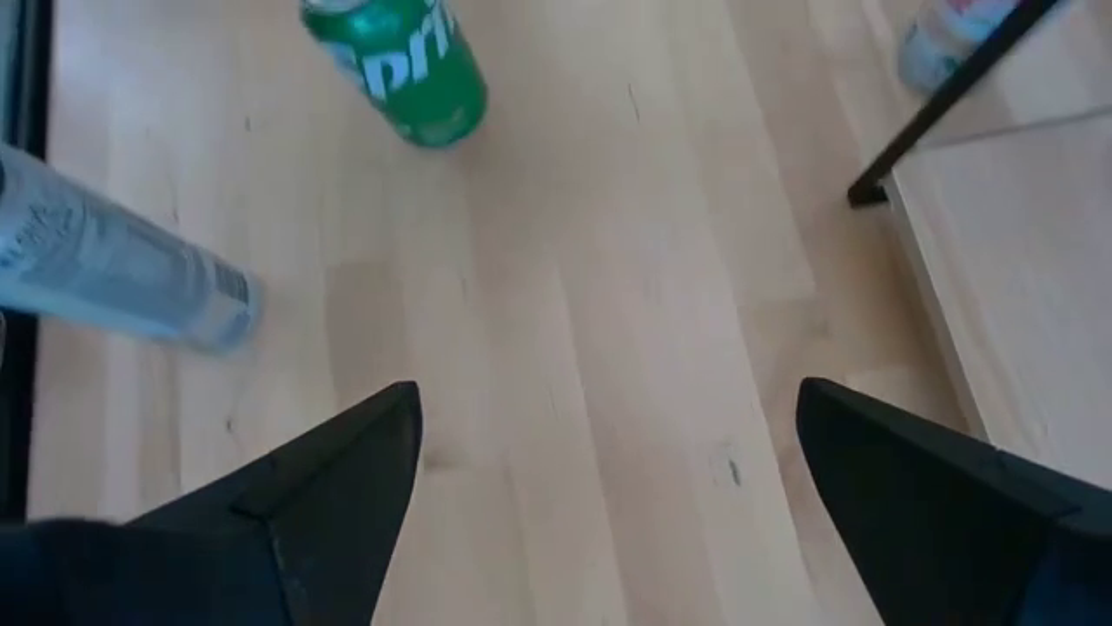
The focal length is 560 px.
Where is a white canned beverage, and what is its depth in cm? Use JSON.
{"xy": [98, 270], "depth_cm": 22.8}
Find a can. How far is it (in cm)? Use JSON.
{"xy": [391, 40], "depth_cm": 26.1}
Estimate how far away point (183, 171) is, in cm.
36.7
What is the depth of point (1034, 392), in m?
0.252
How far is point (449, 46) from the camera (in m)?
0.291
